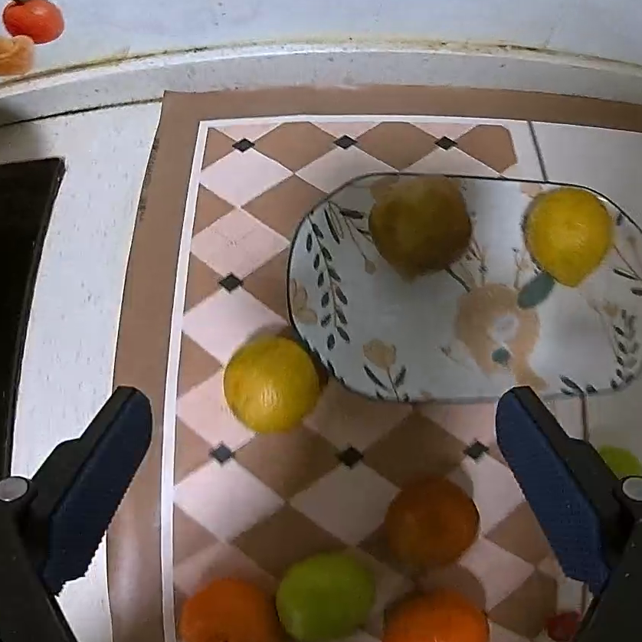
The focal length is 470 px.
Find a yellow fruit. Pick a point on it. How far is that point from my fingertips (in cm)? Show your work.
Where the fingertips would meet: pixel (320, 381), depth ≈ 13.1 cm
Yellow fruit: pixel (270, 384), depth ≈ 25.4 cm
Forward = object depth − fingertip depth = 25.4 − 13.1 = 12.3 cm
Right of the fingertips ≈ -2.8 cm
Down from the fingertips ≈ 3.5 cm
Total distance = √(forward² + right² + down²) = √(12.3² + (-2.8)² + 3.5²) = 13.1 cm
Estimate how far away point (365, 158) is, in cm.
37.0
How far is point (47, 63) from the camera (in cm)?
36.3
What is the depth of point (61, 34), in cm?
33.4
